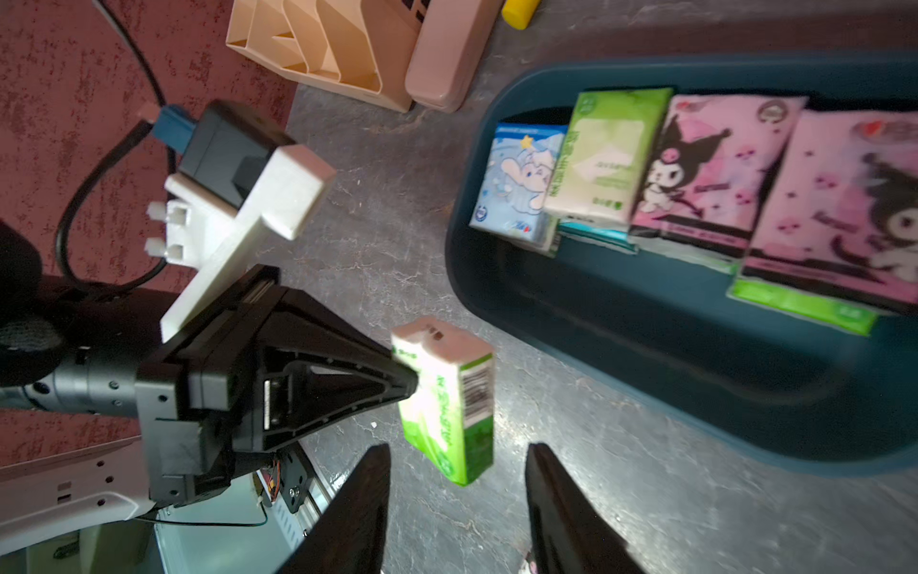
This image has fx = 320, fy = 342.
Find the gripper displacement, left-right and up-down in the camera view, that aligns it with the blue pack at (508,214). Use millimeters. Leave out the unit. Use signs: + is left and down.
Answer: (-36, -27)
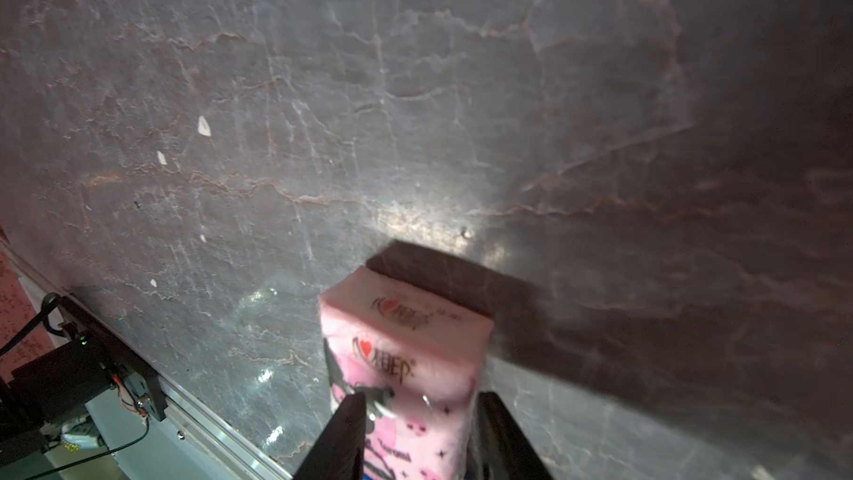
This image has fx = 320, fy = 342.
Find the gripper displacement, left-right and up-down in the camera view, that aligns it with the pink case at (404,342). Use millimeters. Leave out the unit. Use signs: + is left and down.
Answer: (+4, -21)
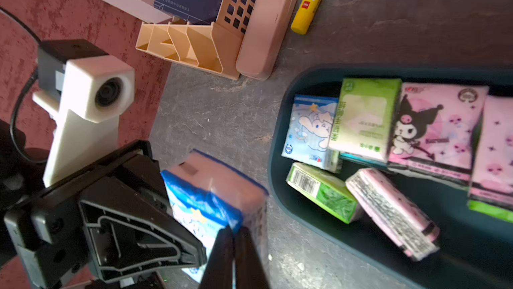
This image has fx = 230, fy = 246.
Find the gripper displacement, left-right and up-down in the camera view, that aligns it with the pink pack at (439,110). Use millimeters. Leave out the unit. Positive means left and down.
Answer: (-168, -7)
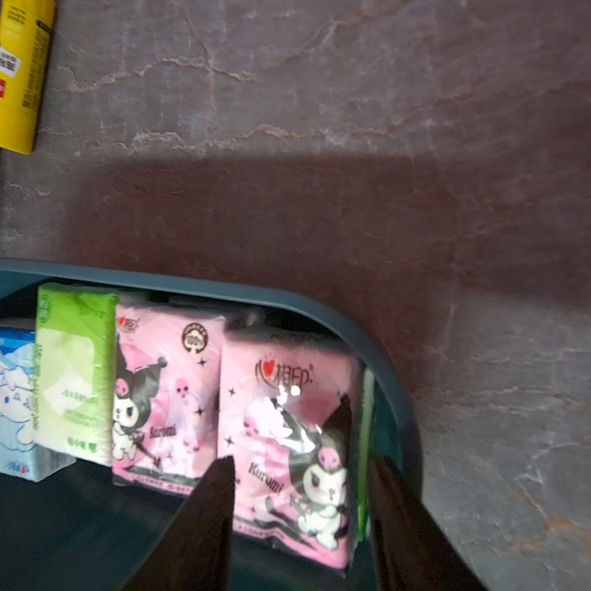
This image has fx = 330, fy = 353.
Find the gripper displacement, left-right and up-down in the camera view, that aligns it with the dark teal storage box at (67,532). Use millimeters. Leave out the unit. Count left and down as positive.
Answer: (+139, +125)
